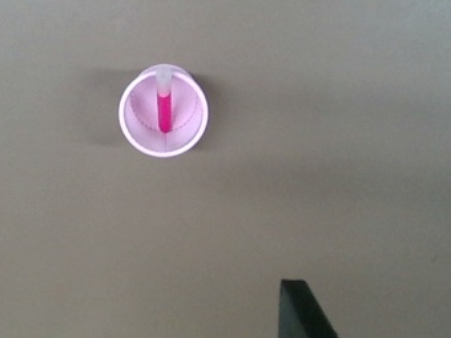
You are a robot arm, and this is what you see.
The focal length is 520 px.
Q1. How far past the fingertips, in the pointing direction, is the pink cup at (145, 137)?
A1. About 16.0 inches.

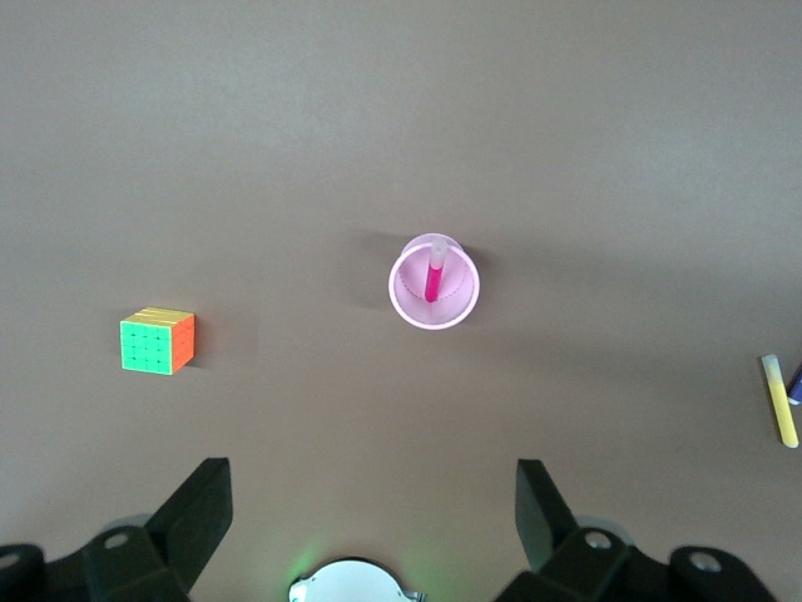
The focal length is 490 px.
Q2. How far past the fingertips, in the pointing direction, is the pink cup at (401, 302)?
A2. About 14.0 inches.

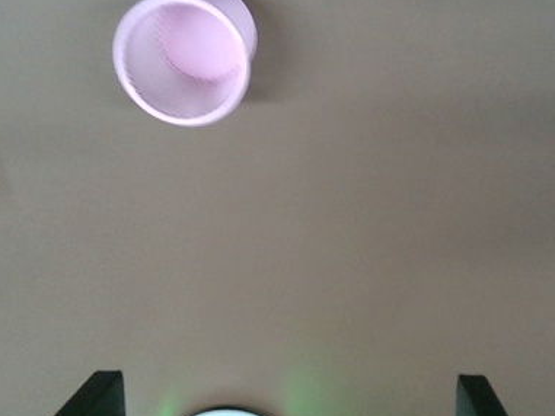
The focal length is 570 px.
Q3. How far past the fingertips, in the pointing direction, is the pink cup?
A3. About 12.7 inches.

